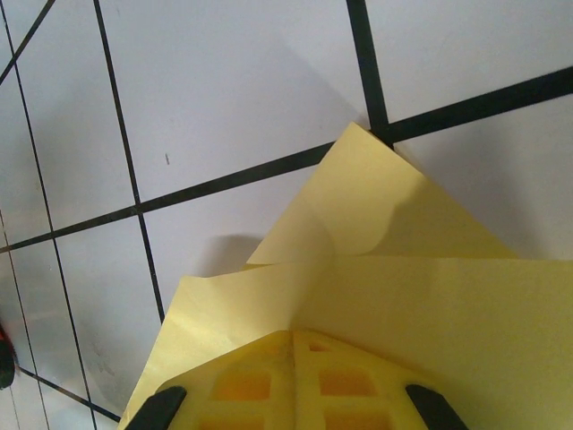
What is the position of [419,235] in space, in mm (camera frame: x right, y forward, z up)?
(26, 68, -3)

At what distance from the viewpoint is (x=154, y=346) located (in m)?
0.133

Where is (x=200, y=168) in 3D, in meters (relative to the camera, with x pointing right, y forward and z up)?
(-0.027, 0.109, 0.015)

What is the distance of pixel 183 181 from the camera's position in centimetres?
11.5

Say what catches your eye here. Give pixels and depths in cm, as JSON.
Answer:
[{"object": "paper", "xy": [431, 296], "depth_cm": 6.6}]

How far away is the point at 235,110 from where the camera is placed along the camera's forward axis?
0.096 metres

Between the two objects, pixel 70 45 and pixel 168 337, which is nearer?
pixel 168 337

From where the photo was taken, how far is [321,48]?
0.253 feet

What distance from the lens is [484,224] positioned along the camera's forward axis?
6.2 cm

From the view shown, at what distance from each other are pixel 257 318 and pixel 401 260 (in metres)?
0.044

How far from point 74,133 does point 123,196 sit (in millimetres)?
48

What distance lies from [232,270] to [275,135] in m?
0.043

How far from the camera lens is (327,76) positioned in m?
0.077

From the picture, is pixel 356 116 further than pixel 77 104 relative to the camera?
No

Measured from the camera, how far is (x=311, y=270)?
0.274 feet

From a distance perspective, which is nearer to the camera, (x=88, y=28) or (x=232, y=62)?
(x=232, y=62)

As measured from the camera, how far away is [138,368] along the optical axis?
15.7cm

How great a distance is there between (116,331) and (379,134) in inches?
6.02
